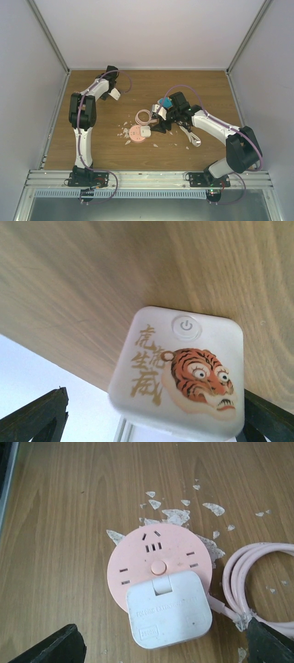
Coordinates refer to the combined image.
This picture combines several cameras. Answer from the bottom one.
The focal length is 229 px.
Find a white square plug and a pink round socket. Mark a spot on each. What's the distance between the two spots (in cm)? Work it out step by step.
White square plug: at (166, 612), depth ≈ 18.1 cm
Pink round socket: at (152, 557), depth ≈ 22.0 cm
Difference across the image ≈ 4.6 cm
Depth difference = 22.0 − 18.1 = 3.9 cm
Straight-line distance = √(difference across the image² + depth difference²) = √(4.6² + 3.9²) = 6.0 cm
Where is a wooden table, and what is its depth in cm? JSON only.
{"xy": [64, 504], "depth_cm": 29.7}
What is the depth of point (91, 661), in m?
0.214
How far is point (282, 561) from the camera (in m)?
0.237
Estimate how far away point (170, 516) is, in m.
0.274
